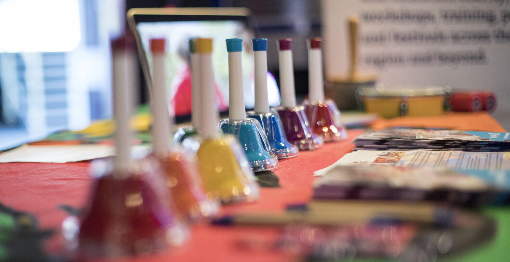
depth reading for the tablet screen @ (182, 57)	1.031 m
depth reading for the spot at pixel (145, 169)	0.504 m
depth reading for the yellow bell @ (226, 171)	0.591 m
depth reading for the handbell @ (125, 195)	0.493 m
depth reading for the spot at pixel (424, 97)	1.183 m
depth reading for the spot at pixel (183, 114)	1.050 m
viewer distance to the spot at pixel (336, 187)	0.566 m
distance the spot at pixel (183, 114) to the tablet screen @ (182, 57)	0.091 m
